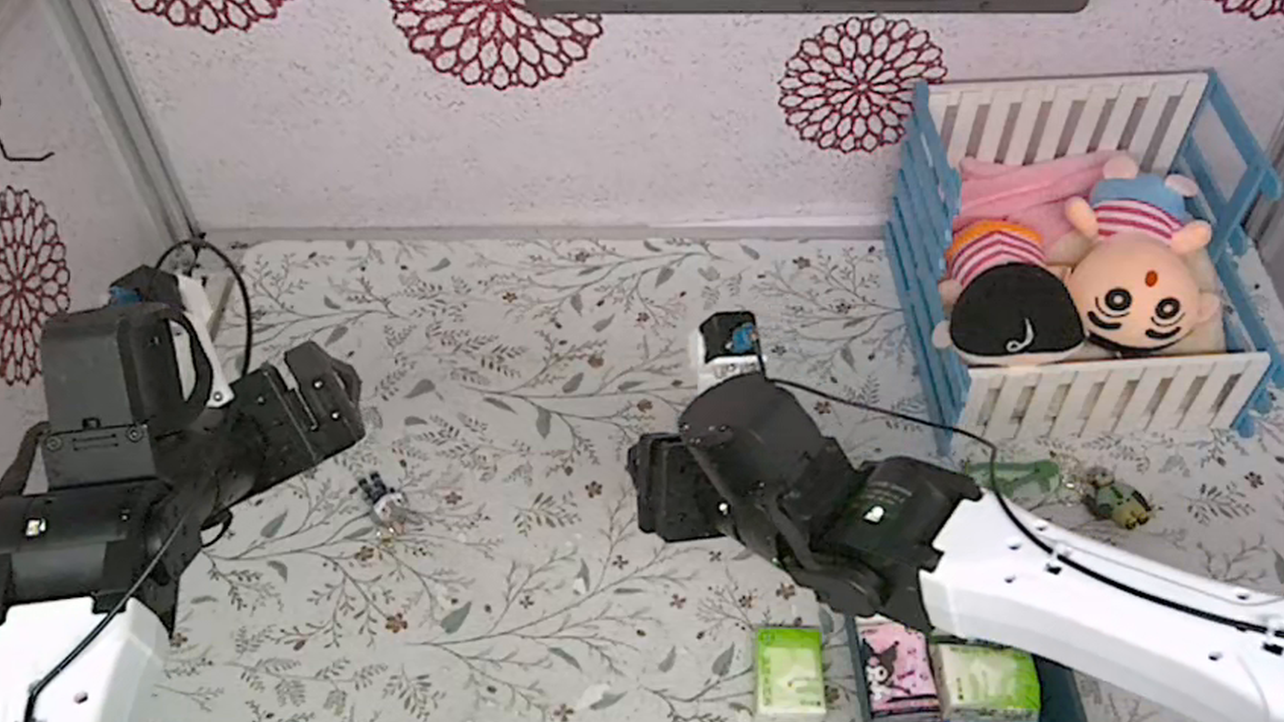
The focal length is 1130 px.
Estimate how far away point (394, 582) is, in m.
0.98
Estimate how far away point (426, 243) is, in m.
1.24
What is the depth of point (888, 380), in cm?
112.9
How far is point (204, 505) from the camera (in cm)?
59.3
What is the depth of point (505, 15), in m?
1.08
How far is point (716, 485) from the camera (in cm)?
64.1
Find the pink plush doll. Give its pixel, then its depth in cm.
(1017, 207), 113.9 cm
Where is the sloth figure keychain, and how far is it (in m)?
(1122, 503), 1.009 m
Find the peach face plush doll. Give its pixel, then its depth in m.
(1132, 248), 1.042 m
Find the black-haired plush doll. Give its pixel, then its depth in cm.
(1011, 306), 101.6 cm
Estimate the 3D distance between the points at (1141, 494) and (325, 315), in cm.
81.7
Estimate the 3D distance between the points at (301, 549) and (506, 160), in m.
0.46
